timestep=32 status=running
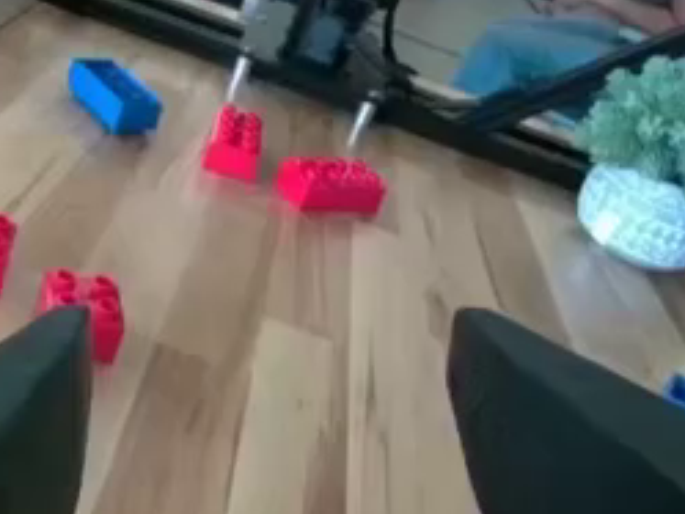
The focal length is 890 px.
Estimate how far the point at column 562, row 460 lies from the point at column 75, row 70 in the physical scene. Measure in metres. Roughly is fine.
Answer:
0.54 m
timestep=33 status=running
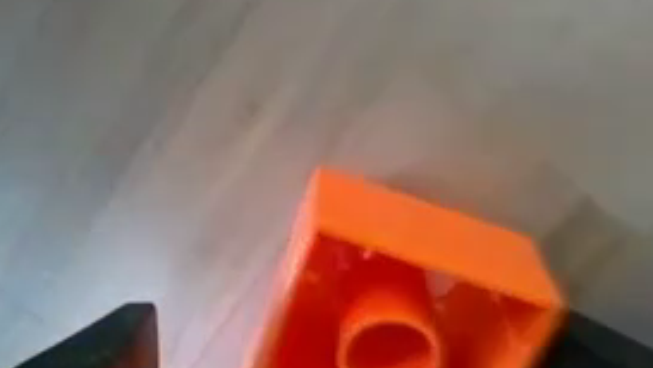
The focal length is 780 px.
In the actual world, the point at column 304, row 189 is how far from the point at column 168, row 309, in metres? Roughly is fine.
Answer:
0.03 m
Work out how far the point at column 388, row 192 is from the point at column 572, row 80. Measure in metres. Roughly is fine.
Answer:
0.03 m
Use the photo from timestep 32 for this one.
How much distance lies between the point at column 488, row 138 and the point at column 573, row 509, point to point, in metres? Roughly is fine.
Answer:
0.71 m
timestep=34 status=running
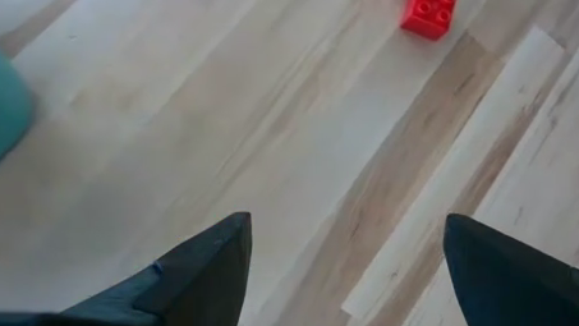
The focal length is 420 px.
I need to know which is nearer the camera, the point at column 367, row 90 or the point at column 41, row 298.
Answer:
the point at column 41, row 298
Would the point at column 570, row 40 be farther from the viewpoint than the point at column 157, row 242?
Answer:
yes
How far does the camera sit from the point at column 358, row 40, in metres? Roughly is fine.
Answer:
0.31 m
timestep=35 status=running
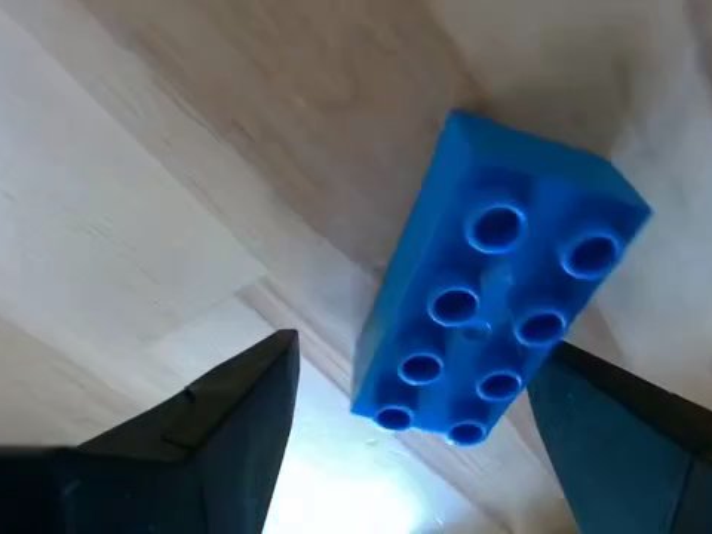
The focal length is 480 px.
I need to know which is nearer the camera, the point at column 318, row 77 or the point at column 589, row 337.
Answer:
the point at column 318, row 77
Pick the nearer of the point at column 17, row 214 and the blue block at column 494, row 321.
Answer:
the blue block at column 494, row 321
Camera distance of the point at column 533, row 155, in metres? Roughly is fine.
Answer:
0.08 m
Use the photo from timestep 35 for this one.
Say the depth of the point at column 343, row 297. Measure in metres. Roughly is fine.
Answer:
0.12 m
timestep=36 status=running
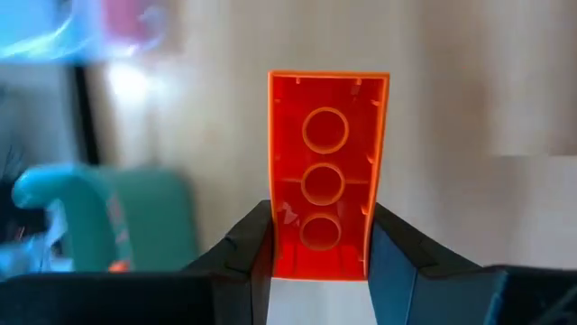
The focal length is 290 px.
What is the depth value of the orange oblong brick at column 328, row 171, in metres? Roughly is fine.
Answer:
0.09 m
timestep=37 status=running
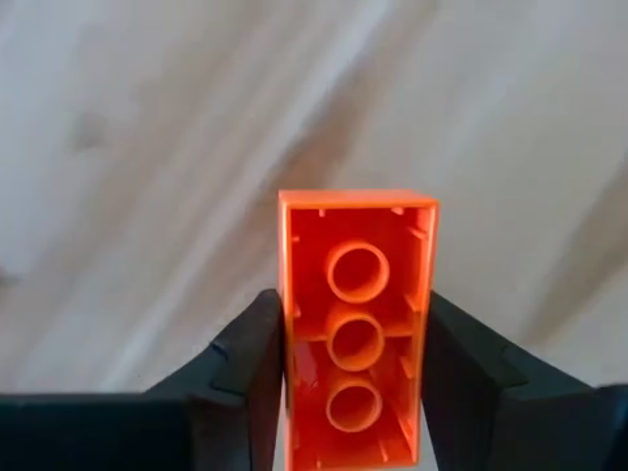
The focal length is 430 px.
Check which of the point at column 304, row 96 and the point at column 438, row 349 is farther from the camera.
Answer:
the point at column 304, row 96
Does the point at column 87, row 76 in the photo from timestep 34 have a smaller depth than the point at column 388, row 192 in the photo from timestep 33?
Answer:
no
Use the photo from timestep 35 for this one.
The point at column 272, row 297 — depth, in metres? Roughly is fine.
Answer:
0.12 m
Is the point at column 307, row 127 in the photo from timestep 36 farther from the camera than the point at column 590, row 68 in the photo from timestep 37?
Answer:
no
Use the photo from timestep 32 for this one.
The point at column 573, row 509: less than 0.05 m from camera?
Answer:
no
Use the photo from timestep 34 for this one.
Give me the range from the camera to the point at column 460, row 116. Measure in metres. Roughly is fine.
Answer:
0.32 m
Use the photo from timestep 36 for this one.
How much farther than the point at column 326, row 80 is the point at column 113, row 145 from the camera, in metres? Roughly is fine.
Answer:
0.23 m
